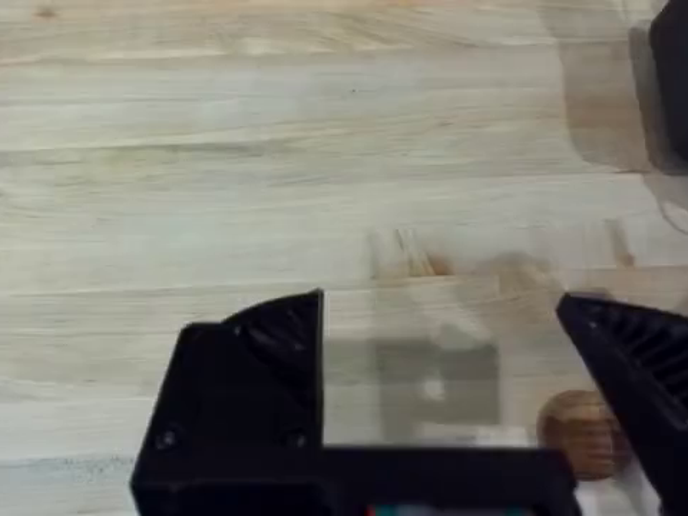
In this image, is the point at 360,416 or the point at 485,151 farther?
the point at 485,151

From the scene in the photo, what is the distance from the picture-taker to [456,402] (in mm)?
449

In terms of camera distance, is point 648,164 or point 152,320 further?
point 648,164

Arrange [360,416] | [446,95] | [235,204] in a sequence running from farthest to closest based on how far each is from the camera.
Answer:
1. [446,95]
2. [235,204]
3. [360,416]

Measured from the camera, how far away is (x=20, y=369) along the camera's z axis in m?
0.44

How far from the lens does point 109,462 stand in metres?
0.43

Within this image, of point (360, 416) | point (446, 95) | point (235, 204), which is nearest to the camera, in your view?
point (360, 416)

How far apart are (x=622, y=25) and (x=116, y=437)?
62.1 cm

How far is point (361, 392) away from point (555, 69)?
367 mm

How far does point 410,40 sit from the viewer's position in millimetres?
528

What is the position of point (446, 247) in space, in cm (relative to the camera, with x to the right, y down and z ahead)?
(9.3, -1.0, 48.0)

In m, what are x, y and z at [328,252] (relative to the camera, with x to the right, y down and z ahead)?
(-0.014, -0.004, 0.475)

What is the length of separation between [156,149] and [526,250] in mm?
357

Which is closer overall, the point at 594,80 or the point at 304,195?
the point at 304,195

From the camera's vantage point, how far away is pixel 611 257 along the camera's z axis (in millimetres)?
484

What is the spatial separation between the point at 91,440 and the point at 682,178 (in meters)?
0.58

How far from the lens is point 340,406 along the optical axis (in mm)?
444

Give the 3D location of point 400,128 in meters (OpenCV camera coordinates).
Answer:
(0.054, -0.125, 0.505)

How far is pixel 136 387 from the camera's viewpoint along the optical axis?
44.1cm

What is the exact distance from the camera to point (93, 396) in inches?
17.22

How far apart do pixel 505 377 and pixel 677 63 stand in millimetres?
305

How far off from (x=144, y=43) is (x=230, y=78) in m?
0.10

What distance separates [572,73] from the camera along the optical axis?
0.53 meters
